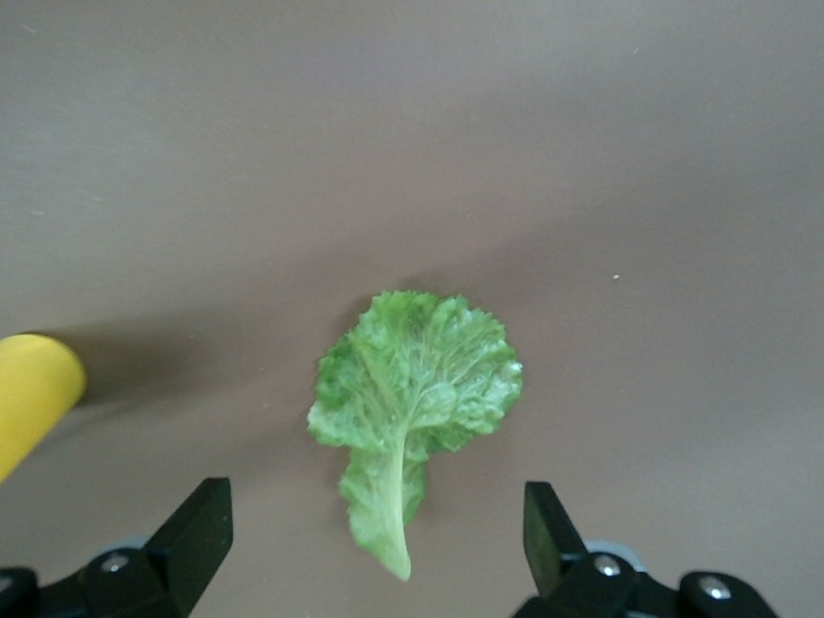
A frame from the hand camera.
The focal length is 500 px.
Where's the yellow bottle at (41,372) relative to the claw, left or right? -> left
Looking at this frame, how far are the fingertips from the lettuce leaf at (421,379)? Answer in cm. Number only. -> 12.1
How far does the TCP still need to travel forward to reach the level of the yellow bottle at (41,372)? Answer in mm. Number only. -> 83
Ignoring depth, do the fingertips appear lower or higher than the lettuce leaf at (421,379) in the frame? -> lower
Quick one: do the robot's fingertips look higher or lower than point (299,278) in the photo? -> lower
